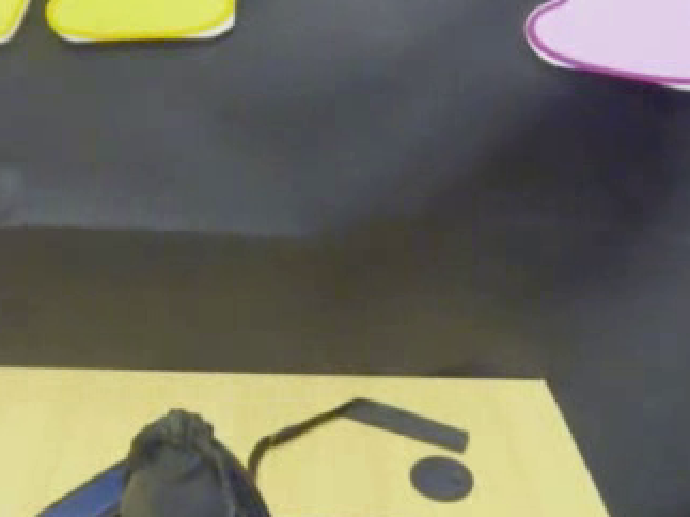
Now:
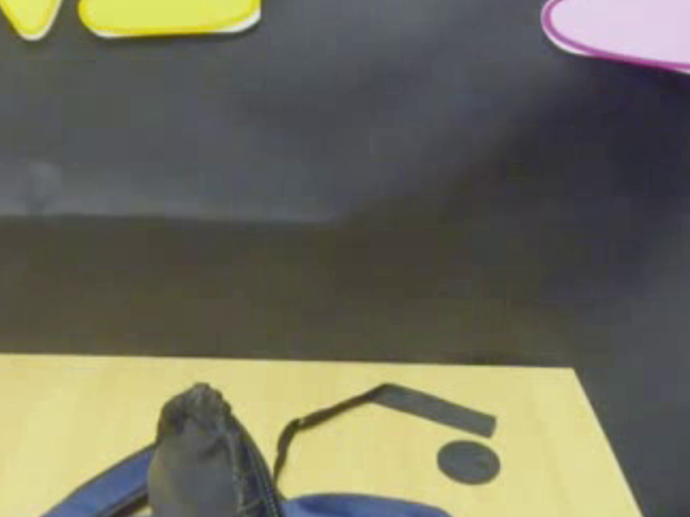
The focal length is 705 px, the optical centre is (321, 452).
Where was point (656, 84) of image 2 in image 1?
[639, 97]
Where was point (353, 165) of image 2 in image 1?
[326, 177]
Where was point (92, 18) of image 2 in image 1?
[60, 21]
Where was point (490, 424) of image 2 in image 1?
[462, 438]
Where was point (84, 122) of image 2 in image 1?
[51, 130]
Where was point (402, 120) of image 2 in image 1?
[378, 131]
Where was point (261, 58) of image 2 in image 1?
[235, 65]
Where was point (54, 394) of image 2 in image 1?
[19, 410]
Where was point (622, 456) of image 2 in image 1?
[593, 467]
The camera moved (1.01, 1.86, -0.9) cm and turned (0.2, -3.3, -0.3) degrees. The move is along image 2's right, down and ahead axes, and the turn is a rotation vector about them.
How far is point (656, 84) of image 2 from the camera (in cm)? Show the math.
Match in image 1: (639, 97)
Lens distortion: too large to triangulate
Depth by eye: about 44.3 cm
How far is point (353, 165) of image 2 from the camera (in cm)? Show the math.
Match in image 1: (326, 177)
Lens distortion: too large to triangulate
Depth by eye: about 53.9 cm
